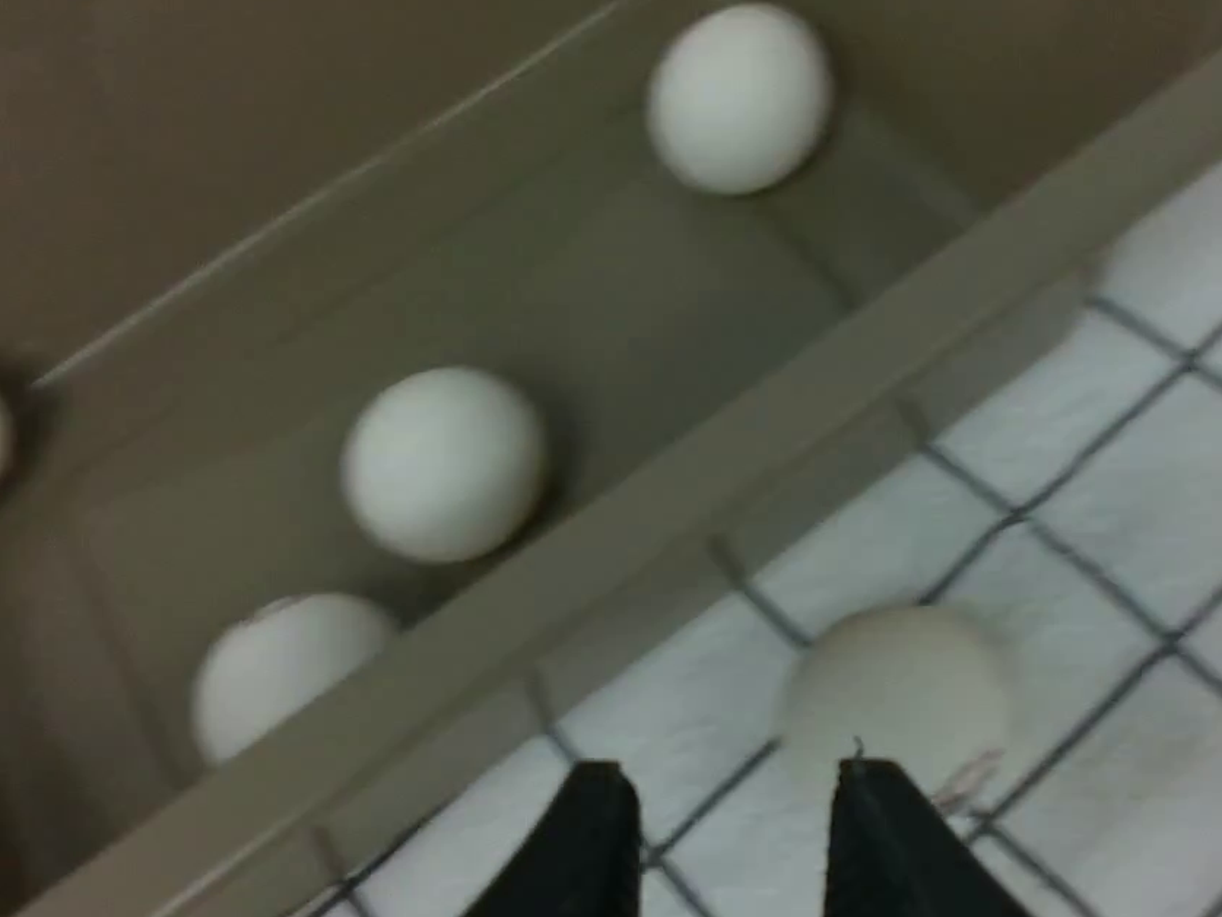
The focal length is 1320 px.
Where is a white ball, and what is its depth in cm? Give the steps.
Location: (739, 98)
Opposite edges: (648, 98), (831, 98)
Apparent size = 831 − 648 = 183 px
True size ≈ 4.1 cm
Distance from the camera = focal length × true size ÷ apparent size = 1320 × 4.1 ÷ 183 = 29.6 cm
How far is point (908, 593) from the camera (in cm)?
25.7
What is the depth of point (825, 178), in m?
0.30
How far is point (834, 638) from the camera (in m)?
0.26
